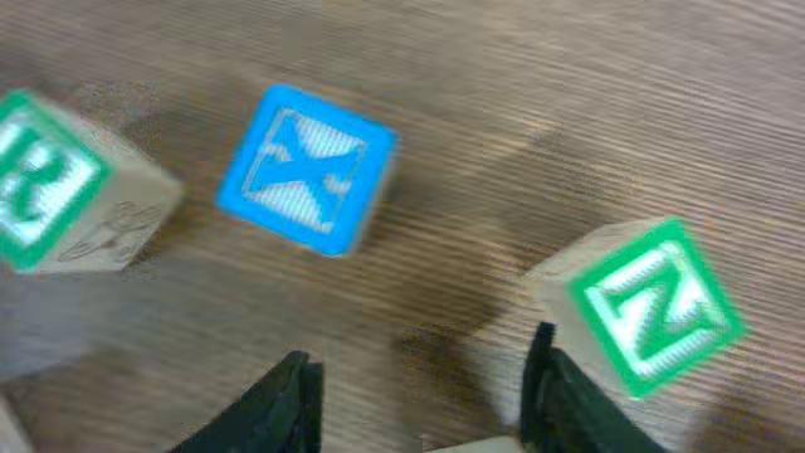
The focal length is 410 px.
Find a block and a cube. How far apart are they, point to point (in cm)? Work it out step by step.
Block: pixel (308, 170), depth ~ 8.8 cm
Cube: pixel (630, 291), depth ~ 9.2 cm
Gap across the image ~ 7.7 cm
Depth gap = 9.2 - 8.8 = 0.4 cm
Distance = sqrt(gap across the image**2 + depth gap**2) = sqrt(7.7**2 + 0.4**2) = 7.7 cm
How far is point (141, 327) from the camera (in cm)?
11.7
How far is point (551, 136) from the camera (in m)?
0.121
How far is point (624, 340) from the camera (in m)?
0.091
